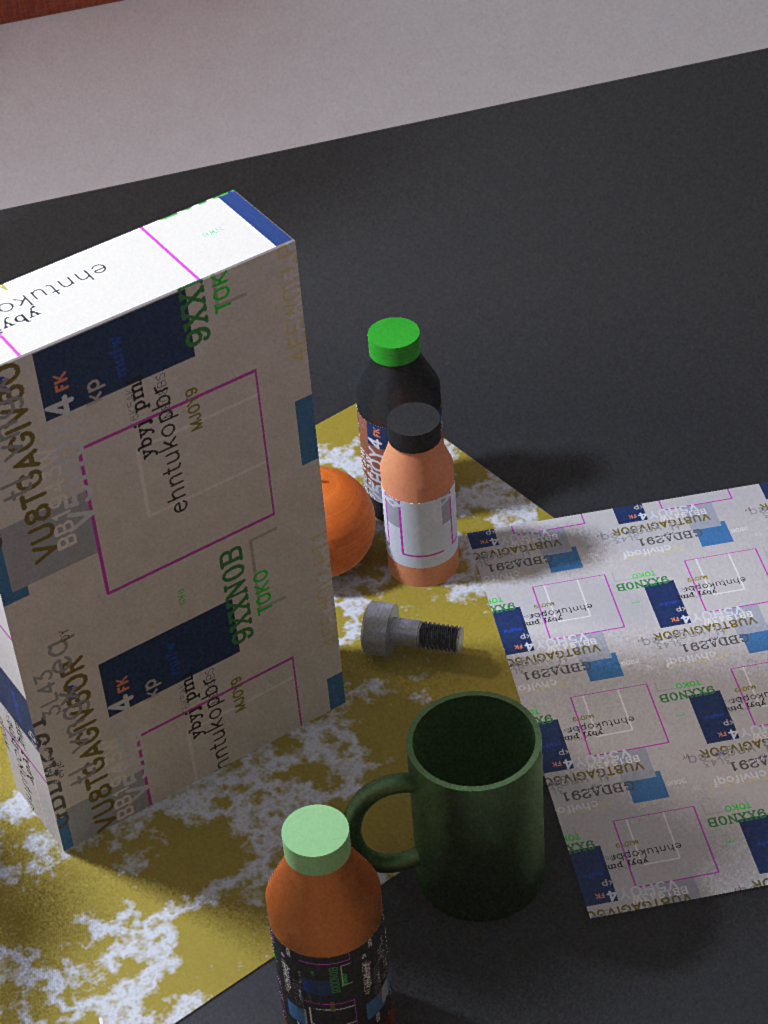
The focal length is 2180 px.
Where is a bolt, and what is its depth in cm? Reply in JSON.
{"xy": [404, 632], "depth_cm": 122.2}
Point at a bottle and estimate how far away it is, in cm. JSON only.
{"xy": [328, 925], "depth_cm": 97.1}
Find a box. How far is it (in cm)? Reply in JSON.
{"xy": [158, 516], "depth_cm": 105.4}
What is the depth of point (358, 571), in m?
1.293
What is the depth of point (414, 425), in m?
1.219
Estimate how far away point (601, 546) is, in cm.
129.6
